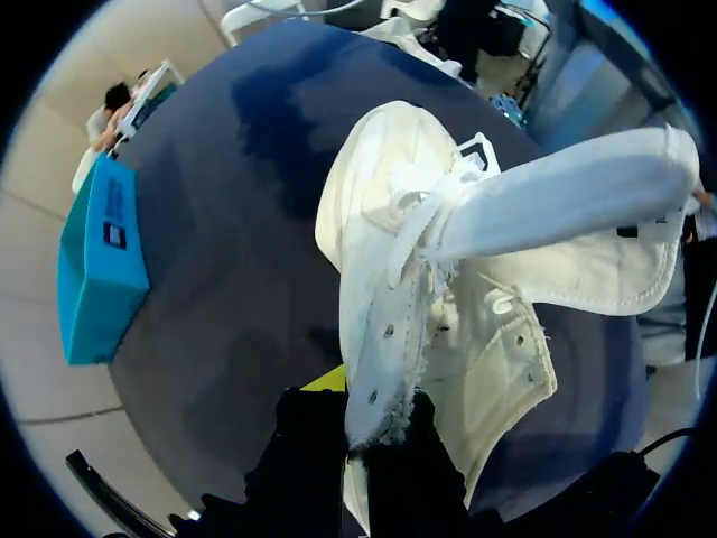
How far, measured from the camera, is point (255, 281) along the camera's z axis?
0.269 metres

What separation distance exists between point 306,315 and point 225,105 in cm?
45.7

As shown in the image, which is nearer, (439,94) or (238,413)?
(238,413)

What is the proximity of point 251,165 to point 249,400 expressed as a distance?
0.325 meters

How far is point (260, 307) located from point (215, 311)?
0.238 feet

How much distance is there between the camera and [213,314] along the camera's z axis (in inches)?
10.65

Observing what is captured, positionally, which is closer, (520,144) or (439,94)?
(520,144)

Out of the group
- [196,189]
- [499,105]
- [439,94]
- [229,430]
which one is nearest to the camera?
[229,430]

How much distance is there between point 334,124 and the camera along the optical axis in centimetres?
29.2

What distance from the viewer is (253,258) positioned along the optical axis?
0.274 meters

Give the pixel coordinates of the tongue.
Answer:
(559, 213)

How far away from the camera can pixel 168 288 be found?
288 millimetres

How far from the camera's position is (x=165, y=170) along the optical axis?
0.336 m

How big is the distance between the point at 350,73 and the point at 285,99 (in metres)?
0.126

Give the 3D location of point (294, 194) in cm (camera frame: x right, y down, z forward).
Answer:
(-7.8, -10.1, 28.0)

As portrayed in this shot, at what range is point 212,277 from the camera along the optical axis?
0.278 meters

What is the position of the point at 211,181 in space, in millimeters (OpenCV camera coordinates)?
(-232, -150, 306)

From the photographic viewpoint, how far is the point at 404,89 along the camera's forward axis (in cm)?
29.2
